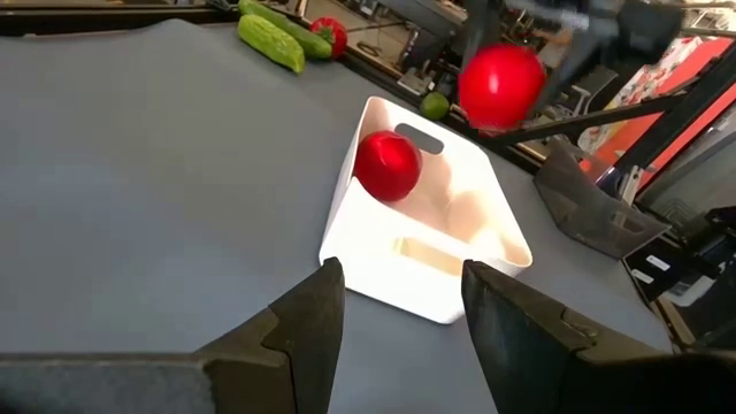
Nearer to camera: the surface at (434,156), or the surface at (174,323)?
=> The surface at (174,323).
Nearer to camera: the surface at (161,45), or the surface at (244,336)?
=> The surface at (244,336).
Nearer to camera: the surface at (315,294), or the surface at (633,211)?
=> The surface at (315,294).
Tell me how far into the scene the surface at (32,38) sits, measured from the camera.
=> 33.1 cm.
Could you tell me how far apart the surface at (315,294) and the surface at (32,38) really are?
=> 42.2 cm.
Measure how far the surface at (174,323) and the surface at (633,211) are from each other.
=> 56.1 cm.
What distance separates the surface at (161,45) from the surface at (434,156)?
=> 33.9 cm.
